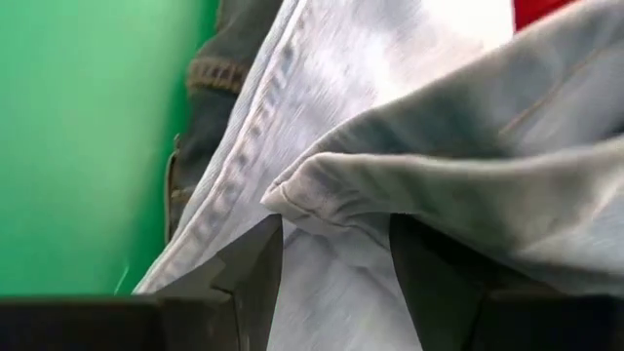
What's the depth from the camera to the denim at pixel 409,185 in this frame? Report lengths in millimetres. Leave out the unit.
76
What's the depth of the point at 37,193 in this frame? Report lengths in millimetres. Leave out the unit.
129
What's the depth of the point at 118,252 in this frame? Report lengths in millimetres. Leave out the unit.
144
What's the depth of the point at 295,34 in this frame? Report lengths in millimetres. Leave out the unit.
123
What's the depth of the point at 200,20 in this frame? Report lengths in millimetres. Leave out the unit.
184
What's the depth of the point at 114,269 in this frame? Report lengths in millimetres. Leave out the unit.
142
